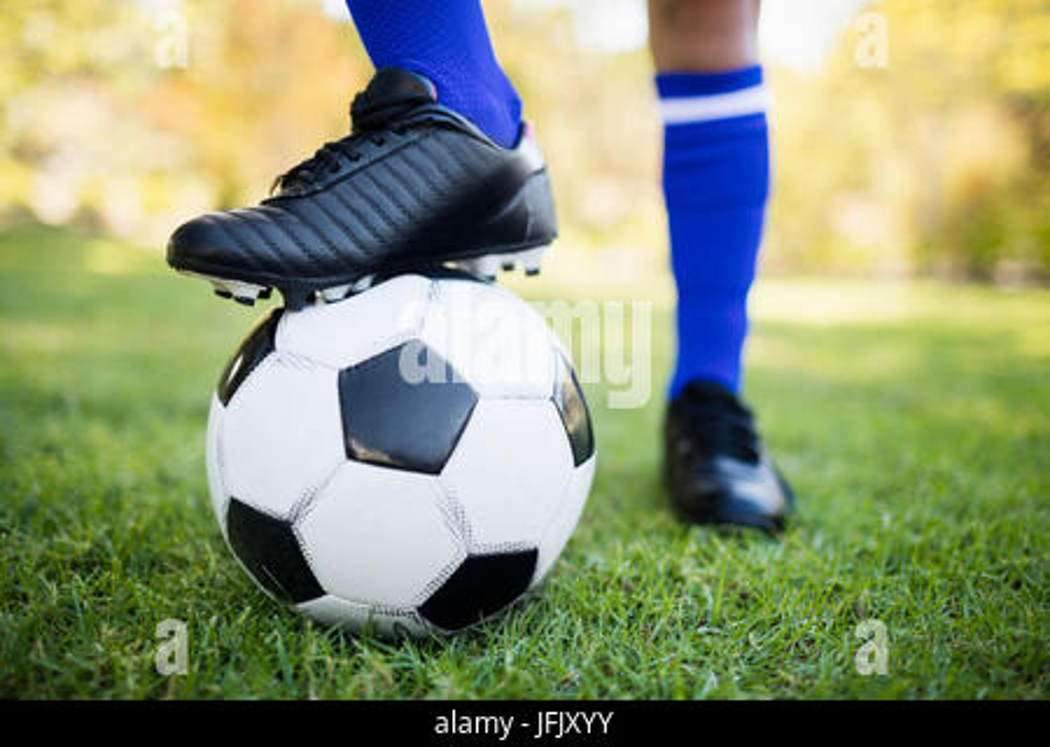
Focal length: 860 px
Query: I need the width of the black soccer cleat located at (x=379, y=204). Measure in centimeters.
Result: Probably around 10.9 centimeters.
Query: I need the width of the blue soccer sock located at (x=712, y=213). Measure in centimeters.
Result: Probably around 7.9 centimeters.
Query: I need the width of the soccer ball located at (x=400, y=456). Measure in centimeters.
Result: Probably around 21.5 centimeters.
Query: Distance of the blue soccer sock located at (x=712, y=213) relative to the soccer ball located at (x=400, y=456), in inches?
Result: About 14.6 inches.
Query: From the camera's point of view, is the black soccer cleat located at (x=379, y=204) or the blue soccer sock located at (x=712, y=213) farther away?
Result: The blue soccer sock is deeper.
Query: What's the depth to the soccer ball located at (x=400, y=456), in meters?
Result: 0.467 meters.
